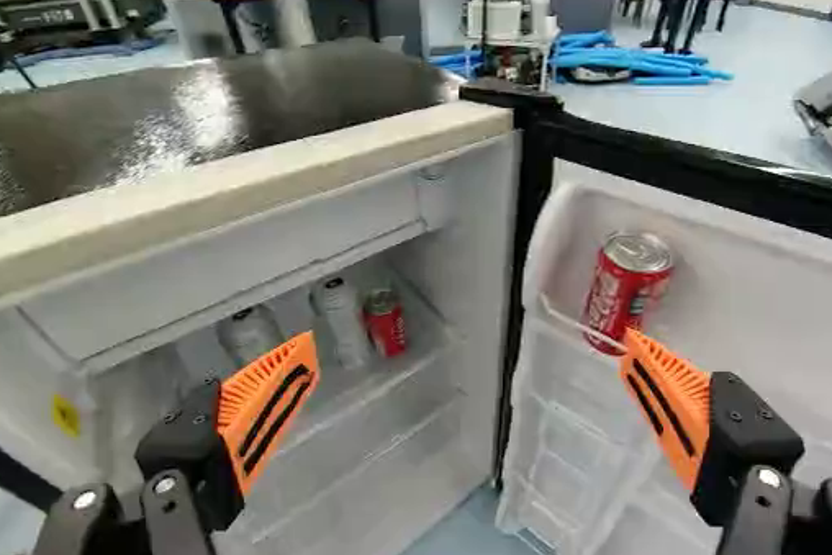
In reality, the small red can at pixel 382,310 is 6 centimetres wide.
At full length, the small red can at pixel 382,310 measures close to 11 centimetres.
